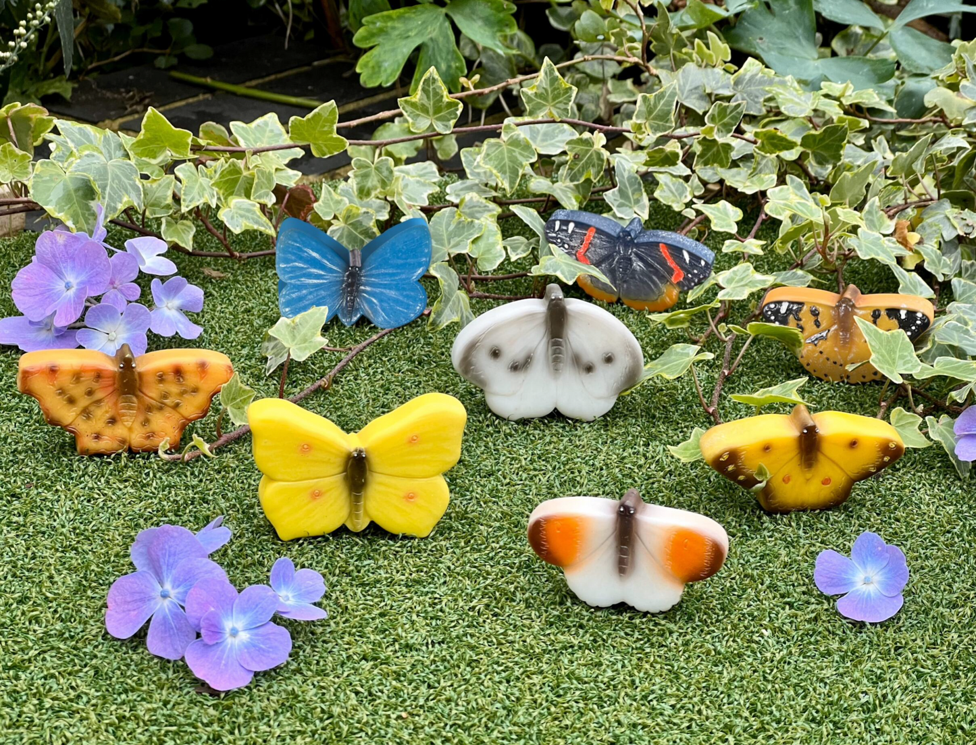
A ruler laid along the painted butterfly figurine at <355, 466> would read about 70 millimetres.
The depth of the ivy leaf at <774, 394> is 595 millimetres.
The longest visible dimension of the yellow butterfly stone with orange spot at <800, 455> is 73 millimetres.
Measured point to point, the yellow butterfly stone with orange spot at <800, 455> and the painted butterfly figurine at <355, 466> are 163 millimetres apart.
